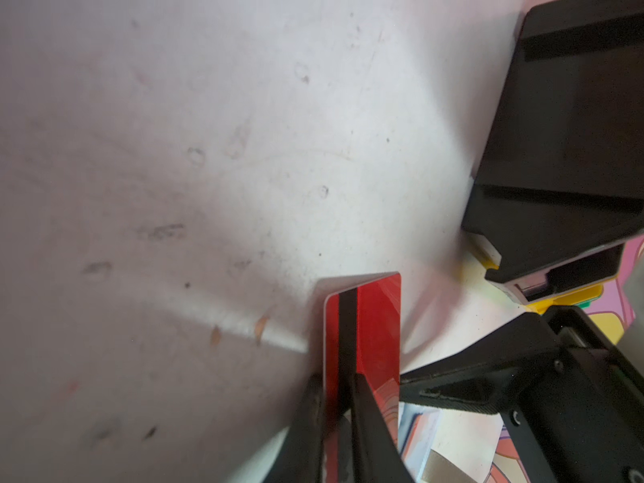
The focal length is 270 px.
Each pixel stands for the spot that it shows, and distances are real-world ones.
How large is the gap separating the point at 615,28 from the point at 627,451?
0.184m

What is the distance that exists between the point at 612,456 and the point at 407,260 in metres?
0.104

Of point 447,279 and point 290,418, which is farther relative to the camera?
point 447,279

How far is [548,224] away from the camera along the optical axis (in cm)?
13.0

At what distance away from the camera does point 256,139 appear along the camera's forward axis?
62 mm

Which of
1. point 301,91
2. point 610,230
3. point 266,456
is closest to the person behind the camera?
point 301,91

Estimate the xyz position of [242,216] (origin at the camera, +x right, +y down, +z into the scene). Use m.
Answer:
(-0.018, -0.006, 0.064)

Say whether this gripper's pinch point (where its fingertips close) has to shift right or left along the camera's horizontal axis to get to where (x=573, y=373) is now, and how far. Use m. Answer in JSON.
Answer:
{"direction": "right", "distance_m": 0.107}

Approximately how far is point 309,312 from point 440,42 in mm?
108

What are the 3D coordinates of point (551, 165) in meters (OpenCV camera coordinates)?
(0.117, -0.036, 0.130)

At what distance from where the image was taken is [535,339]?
122 millimetres

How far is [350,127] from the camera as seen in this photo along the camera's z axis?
8.0cm

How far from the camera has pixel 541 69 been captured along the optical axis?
0.154 metres

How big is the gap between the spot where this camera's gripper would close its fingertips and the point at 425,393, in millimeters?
66

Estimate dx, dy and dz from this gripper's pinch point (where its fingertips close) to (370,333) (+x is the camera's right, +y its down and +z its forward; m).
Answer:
(0.014, -0.017, 0.007)

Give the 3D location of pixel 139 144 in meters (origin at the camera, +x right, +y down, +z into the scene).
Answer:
(-0.032, -0.016, 0.048)

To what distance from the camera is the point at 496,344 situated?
0.413 ft

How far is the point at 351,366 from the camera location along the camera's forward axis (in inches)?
3.78

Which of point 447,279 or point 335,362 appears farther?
point 447,279

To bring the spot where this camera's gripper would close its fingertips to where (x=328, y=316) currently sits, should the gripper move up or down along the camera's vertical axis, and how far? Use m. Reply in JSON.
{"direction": "up", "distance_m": 0.027}

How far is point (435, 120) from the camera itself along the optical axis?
0.113 m

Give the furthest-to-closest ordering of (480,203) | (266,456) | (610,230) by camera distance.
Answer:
(480,203) > (610,230) > (266,456)

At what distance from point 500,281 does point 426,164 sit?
74 millimetres

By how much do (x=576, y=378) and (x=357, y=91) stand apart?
145mm

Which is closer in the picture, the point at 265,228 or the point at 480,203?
the point at 265,228

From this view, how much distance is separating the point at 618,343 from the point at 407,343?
9.3 centimetres

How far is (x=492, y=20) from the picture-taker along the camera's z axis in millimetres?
134
